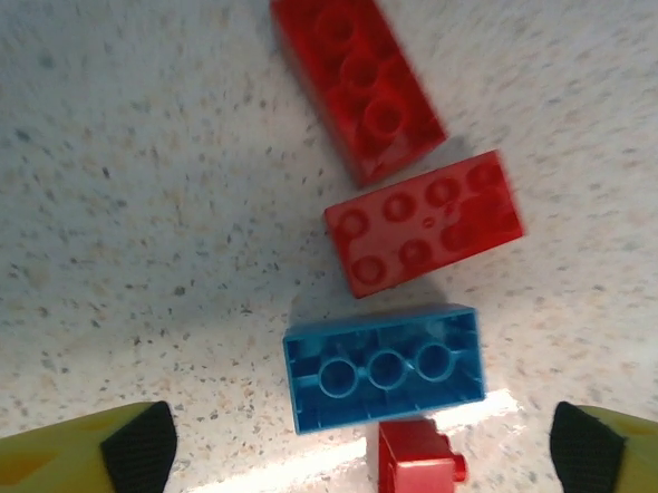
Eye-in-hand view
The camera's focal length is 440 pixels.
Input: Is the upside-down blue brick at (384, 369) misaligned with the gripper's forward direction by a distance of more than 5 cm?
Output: nope
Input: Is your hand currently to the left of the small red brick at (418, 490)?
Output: yep
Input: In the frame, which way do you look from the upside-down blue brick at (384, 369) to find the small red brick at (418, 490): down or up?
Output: down
